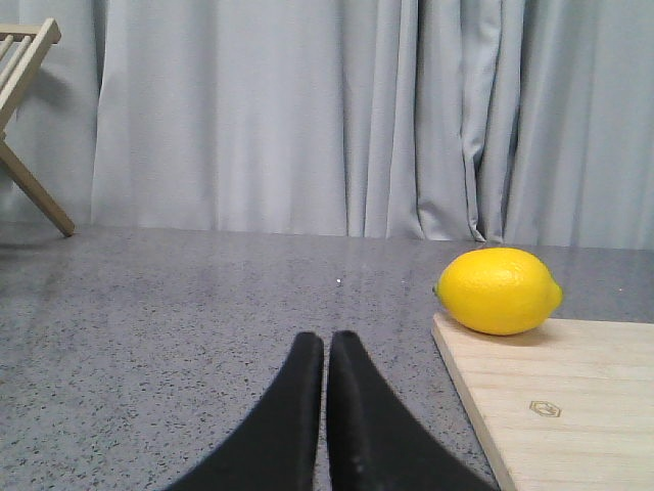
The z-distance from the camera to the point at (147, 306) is 0.46 m.
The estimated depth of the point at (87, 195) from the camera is 0.73 m.
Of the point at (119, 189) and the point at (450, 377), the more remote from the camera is the point at (119, 189).
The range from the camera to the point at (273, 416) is 0.08 m.
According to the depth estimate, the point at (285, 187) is 0.73 m from the camera.
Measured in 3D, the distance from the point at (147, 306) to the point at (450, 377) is 0.27 m.
